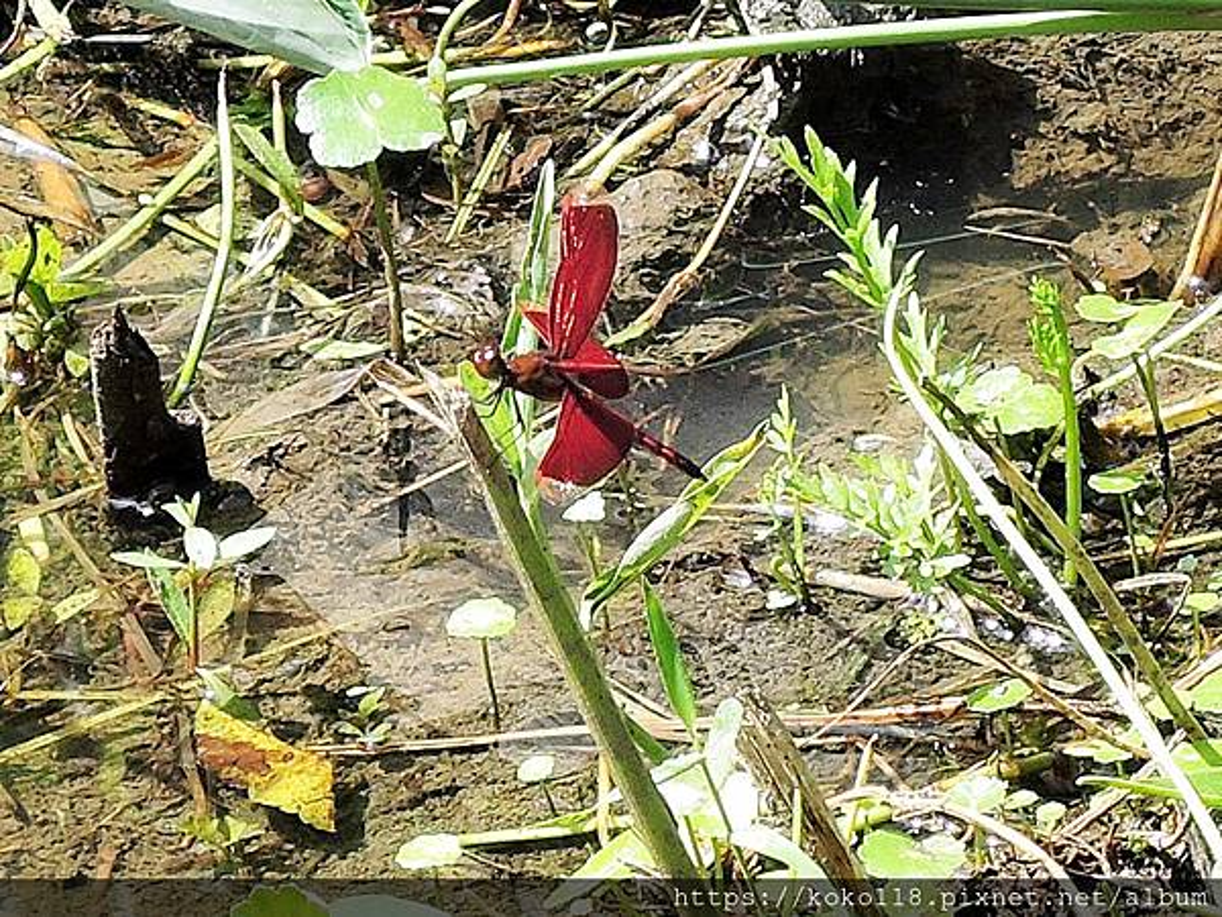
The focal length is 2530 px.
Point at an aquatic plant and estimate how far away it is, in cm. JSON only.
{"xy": [196, 575], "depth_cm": 51.3}
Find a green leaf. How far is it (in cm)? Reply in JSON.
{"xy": [673, 522], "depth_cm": 41.2}
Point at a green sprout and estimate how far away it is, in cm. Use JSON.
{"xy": [1064, 375], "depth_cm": 48.4}
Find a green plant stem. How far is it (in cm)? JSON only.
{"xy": [575, 657], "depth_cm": 39.1}
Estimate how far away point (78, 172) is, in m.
0.704
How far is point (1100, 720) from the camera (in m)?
0.471
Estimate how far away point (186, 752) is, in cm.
49.7
